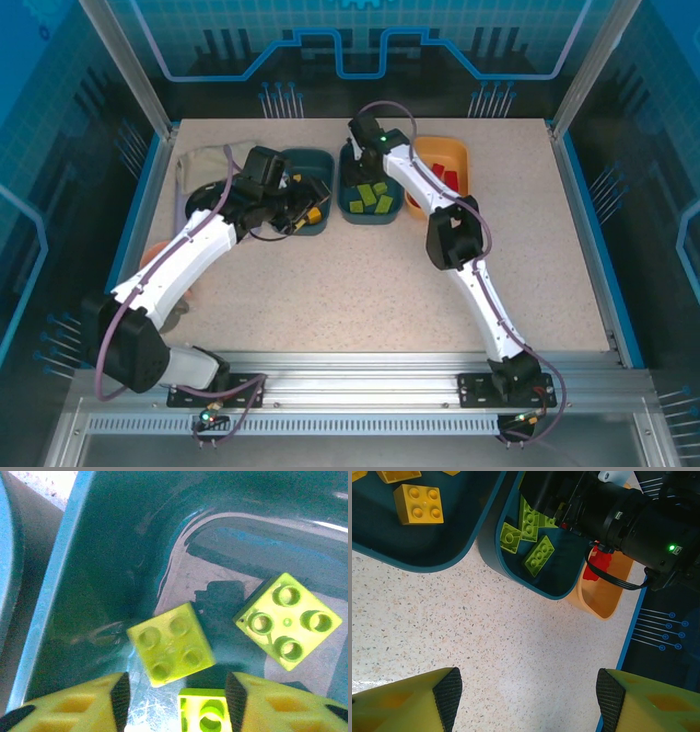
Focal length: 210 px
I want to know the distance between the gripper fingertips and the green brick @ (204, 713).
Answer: About 0.026m.
